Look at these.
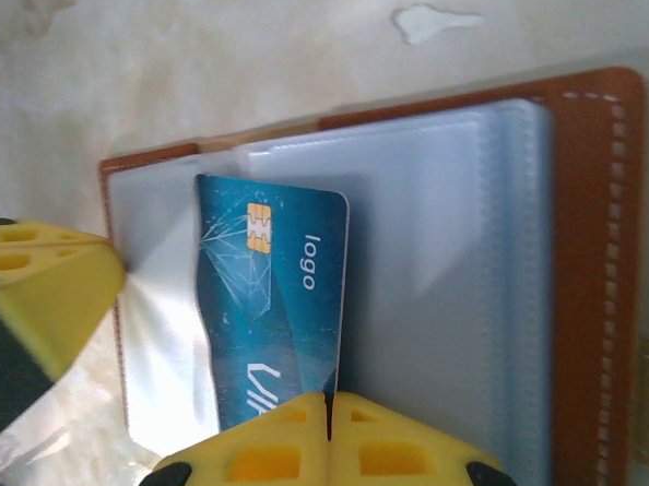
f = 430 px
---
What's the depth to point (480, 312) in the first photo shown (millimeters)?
76
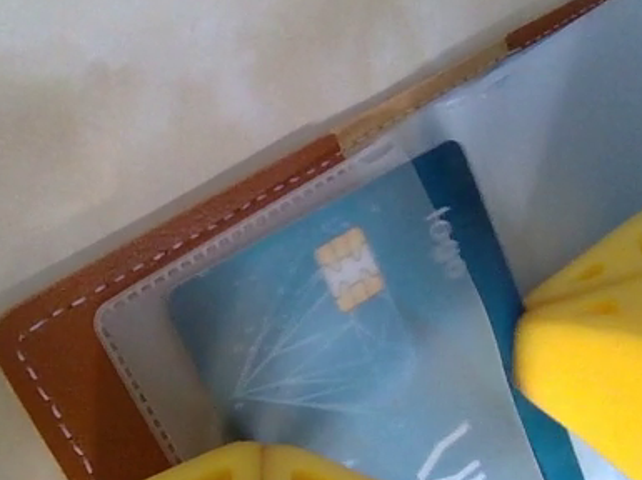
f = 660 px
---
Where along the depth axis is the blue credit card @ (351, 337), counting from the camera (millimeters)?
103
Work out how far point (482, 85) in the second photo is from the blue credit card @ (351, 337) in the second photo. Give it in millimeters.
52
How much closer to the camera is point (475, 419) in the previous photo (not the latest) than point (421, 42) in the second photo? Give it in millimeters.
39
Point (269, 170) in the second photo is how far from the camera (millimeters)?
101
